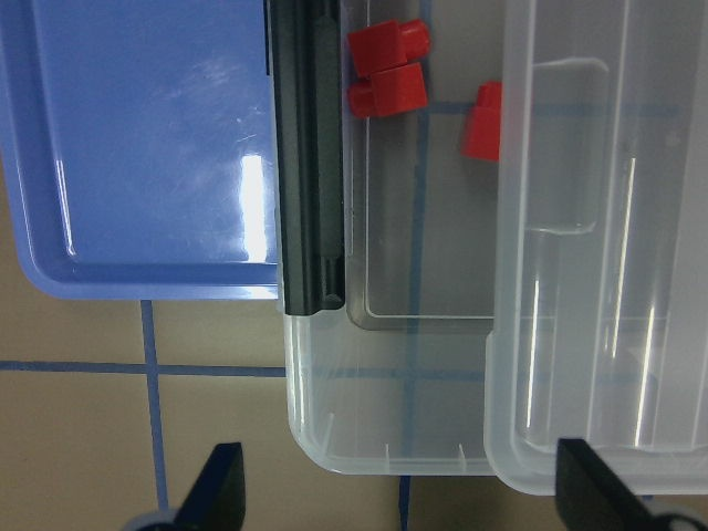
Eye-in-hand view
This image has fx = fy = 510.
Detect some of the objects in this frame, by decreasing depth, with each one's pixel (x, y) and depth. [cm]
clear plastic bin: [391, 381], 46.9 cm
blue plastic tray: [136, 135], 41.7 cm
red toy block: [481, 139], 37.6 cm
red toy block: [401, 90], 36.9 cm
red toy block: [387, 44], 36.2 cm
black plastic bar: [303, 34], 23.8 cm

